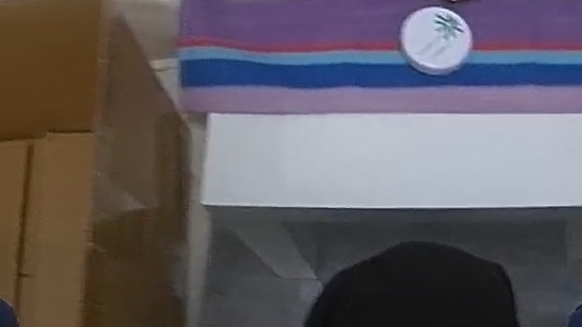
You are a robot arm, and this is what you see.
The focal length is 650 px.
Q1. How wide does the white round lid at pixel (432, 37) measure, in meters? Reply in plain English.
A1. The width across the white round lid at pixel (432, 37) works out to 0.058 meters.

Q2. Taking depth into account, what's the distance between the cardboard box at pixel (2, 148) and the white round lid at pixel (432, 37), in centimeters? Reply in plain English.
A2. Straight-line distance, the cardboard box at pixel (2, 148) to the white round lid at pixel (432, 37): 40.5 centimeters.

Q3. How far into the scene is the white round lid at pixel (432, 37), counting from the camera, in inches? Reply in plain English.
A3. The white round lid at pixel (432, 37) is at a depth of 20.3 inches.

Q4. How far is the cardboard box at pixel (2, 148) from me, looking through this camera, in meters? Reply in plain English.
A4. From the lens, the cardboard box at pixel (2, 148) is about 0.581 meters away.

